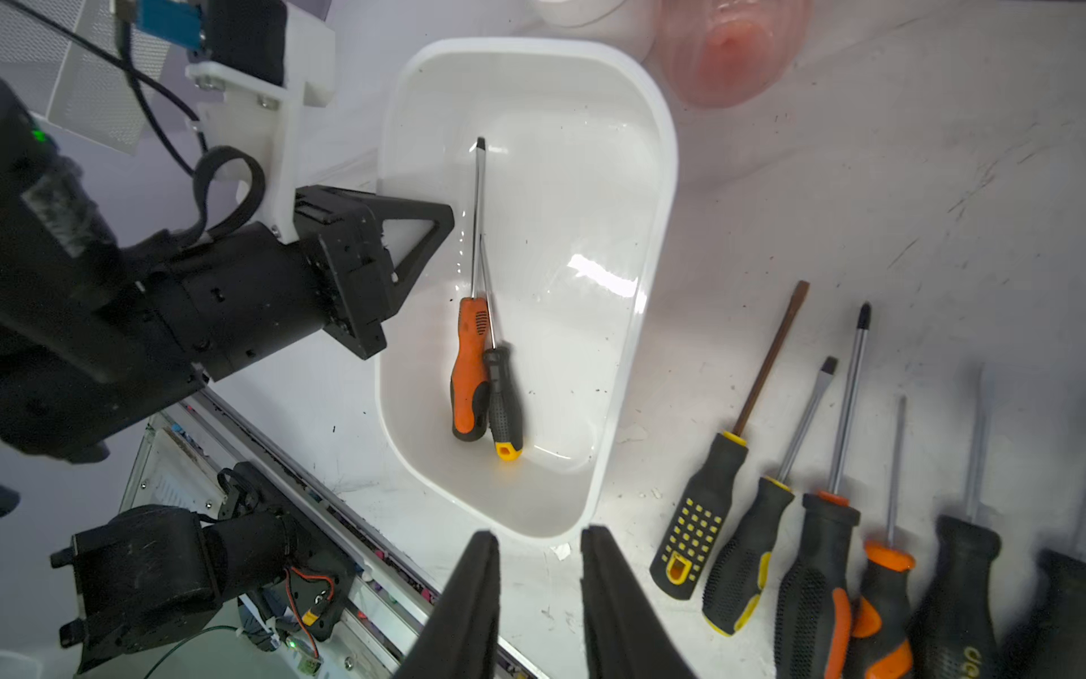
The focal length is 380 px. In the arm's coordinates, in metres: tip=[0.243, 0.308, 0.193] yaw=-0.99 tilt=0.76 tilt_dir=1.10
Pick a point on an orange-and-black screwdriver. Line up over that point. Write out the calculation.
Orange-and-black screwdriver: pixel (469, 387)
Going straight down, the gripper lands at: (651, 462)
Offset right in the picture ≈ -0.118 m
Offset up in the picture ≈ 0.045 m
Picture right, in the arm's axes = (cos(yaw), sin(yaw)) = (cos(-0.99), sin(-0.99)) = (0.549, -0.836)
Picture up, in the arm's axes = (-sin(yaw), cos(yaw)) = (0.836, 0.549)
Move = offset right × picture right + offset up × picture up = -0.118 × (0.549, -0.836) + 0.045 × (0.836, 0.549) = (-0.027, 0.123) m
Goal = tip + move = (0.243, 0.308) + (-0.027, 0.123) = (0.216, 0.431) m
Distance to move = √((-0.027)² + 0.123²) = 0.126 m
Already lined up (within 0.02 m)? 0.126 ≥ 0.02, so no
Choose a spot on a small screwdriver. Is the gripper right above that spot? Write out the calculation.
Small screwdriver: pixel (741, 569)
Going straight down, the gripper lands at: (651, 462)
Offset right in the picture ≈ 0.048 m
Offset up in the picture ≈ -0.047 m
Picture right, in the arm's axes = (cos(yaw), sin(yaw)) = (cos(-0.99), sin(-0.99)) = (0.549, -0.836)
Picture up, in the arm's axes = (-sin(yaw), cos(yaw)) = (0.836, 0.549)
Move = offset right × picture right + offset up × picture up = 0.048 × (0.549, -0.836) + (-0.047) × (0.836, 0.549) = (-0.013, -0.066) m
Goal = tip + move = (0.243, 0.308) + (-0.013, -0.066) = (0.230, 0.242) m
Distance to move = √((-0.013)² + (-0.066)²) = 0.067 m
Lined up (within 0.02 m)? 0.067 ≥ 0.02, so no
